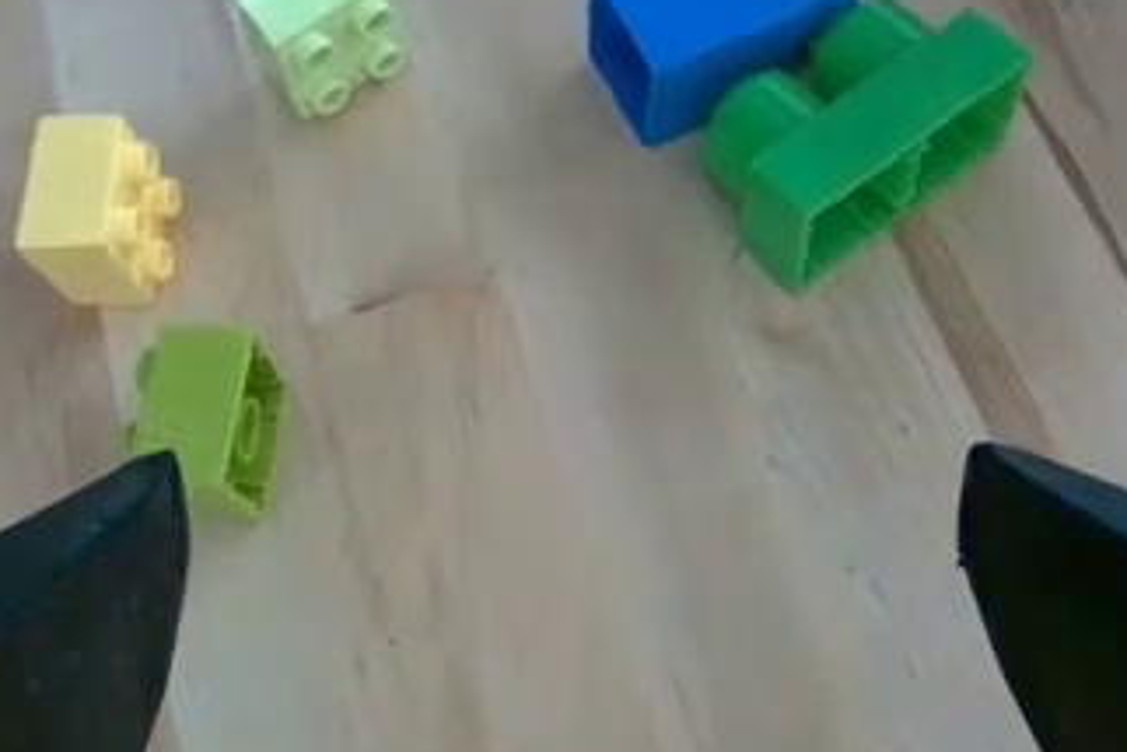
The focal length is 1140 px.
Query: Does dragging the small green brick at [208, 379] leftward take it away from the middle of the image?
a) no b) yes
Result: b
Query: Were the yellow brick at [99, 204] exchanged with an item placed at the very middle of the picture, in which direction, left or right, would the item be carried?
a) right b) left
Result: b
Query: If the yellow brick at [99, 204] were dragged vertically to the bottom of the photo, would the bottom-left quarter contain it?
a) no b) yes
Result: b
